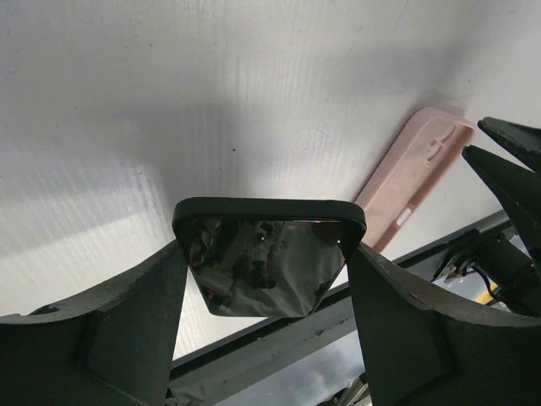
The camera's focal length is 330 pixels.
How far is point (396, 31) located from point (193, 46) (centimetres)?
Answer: Around 10.6 cm.
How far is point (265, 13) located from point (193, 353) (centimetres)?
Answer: Around 28.2 cm.
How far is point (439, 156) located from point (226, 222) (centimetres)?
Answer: Around 22.6 cm.
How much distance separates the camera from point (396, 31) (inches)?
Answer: It's 6.6 in away.
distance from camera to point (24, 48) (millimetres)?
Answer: It's roughly 102 mm from the lens.
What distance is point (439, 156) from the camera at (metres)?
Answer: The camera is 0.273 m from point (439, 156).
